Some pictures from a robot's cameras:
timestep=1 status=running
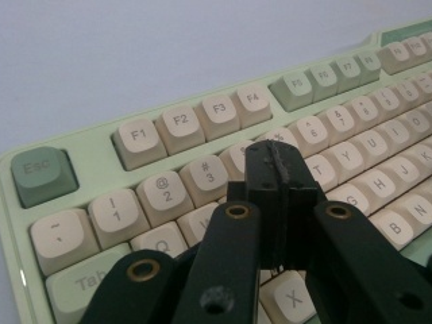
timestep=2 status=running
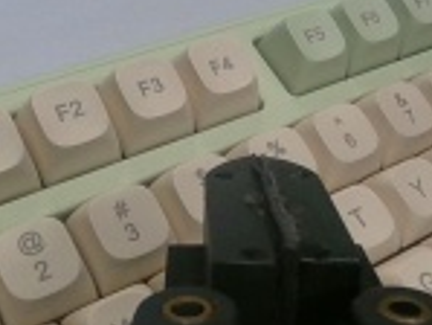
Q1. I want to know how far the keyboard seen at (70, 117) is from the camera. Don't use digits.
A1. One hundred twenty-nine millimetres

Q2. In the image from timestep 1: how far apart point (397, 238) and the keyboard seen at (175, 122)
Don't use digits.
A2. One hundred five millimetres

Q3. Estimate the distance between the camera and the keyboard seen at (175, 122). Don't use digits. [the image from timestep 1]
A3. One hundred twenty-eight millimetres

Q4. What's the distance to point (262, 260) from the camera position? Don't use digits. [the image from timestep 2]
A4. Seventy-eight millimetres

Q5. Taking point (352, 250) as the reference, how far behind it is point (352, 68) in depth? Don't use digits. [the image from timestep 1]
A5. One hundred five millimetres

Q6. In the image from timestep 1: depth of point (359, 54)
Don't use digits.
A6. One hundred seventy millimetres

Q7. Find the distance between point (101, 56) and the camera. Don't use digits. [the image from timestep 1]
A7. Two hundred two millimetres

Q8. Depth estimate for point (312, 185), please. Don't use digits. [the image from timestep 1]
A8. Seventy-six millimetres

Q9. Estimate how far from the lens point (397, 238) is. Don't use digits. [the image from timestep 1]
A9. One hundred fifteen millimetres

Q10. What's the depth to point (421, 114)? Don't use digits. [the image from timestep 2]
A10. One hundred fifty-six millimetres

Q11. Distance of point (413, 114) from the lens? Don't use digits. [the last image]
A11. One hundred fifty-five millimetres

